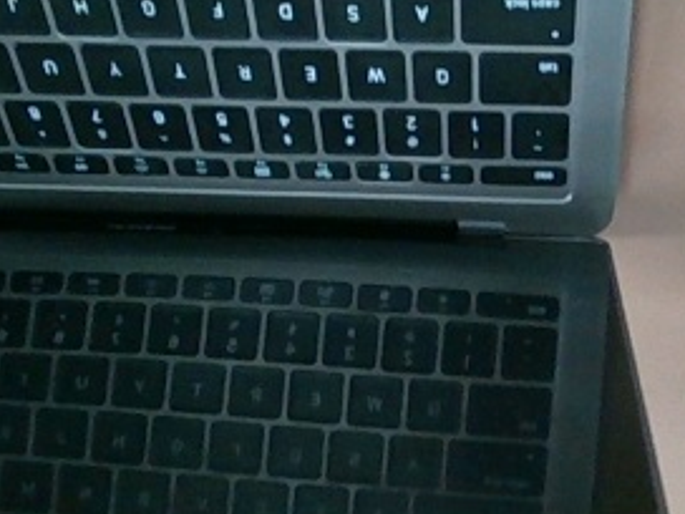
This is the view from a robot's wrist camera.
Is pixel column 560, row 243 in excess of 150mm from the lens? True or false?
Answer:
True.
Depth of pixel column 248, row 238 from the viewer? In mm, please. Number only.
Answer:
320
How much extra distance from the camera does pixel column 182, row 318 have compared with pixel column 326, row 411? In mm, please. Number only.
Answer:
44
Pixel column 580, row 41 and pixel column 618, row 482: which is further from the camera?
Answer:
pixel column 580, row 41
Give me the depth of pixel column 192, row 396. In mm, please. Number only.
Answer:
245
